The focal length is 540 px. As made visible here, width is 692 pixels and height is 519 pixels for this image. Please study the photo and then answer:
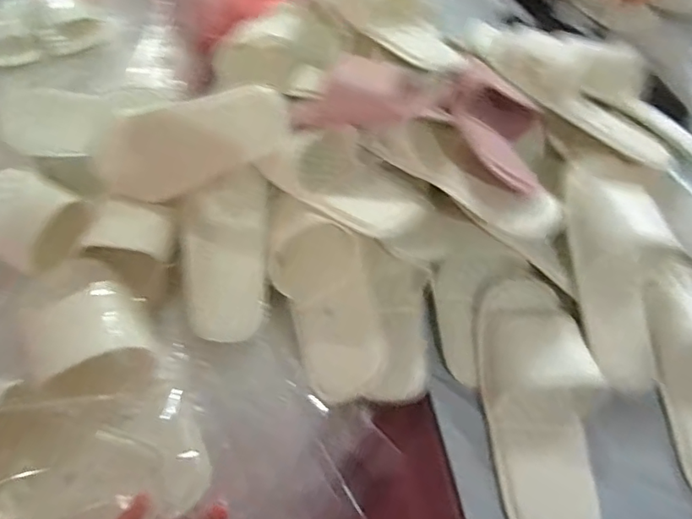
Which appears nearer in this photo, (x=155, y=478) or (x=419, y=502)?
(x=155, y=478)

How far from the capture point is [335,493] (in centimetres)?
49.9

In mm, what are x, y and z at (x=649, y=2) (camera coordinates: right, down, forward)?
(483, -416, 902)

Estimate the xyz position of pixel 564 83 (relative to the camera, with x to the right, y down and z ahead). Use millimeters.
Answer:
(240, -197, 620)

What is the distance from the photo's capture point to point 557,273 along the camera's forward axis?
0.598 m

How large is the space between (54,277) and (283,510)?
316 millimetres

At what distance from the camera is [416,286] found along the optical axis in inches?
23.55

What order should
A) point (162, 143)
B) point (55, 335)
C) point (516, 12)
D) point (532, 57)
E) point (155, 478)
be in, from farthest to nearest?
point (516, 12)
point (532, 57)
point (162, 143)
point (55, 335)
point (155, 478)

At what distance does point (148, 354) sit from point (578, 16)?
2.710 ft

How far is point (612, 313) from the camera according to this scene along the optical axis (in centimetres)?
59.0

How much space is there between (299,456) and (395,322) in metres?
0.158

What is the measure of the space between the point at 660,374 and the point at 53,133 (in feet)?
2.587

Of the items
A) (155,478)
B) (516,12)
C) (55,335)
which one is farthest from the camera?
(516,12)

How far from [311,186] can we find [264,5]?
0.338 meters

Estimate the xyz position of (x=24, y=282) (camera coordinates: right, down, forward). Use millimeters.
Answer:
(-333, 25, 530)

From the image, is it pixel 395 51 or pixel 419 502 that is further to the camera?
pixel 395 51

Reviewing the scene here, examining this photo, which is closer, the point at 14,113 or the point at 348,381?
the point at 348,381

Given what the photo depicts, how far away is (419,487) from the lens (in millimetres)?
523

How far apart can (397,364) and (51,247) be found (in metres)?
0.377

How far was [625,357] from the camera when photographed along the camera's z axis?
0.582 metres

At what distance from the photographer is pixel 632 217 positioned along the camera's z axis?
1.951 feet

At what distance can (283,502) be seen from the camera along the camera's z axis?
19.37 inches

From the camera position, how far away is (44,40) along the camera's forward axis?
72.5 centimetres
